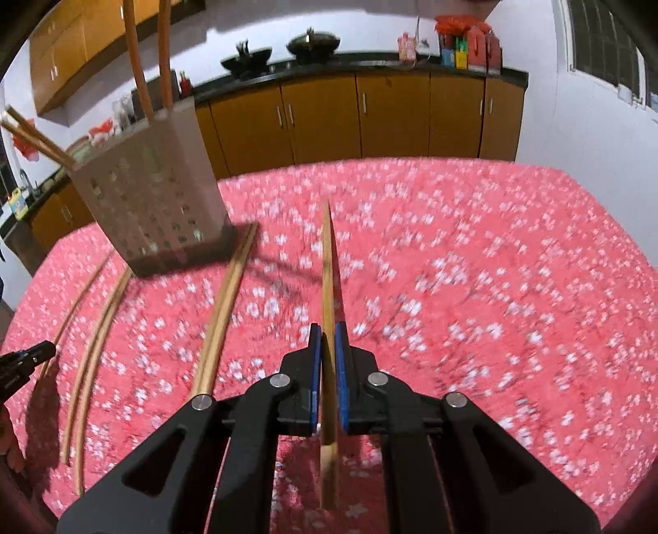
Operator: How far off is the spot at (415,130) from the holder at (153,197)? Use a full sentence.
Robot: The holder at (153,197) and the spot at (415,130) are 143.2 cm apart.
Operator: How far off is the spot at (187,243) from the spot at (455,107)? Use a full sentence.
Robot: The spot at (455,107) and the spot at (187,243) are 154.2 cm apart.
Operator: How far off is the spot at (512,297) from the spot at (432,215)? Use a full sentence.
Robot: The spot at (432,215) and the spot at (512,297) are 11.7 cm apart.
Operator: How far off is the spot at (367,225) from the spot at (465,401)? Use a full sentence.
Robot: The spot at (465,401) and the spot at (367,225) are 19.5 cm apart.
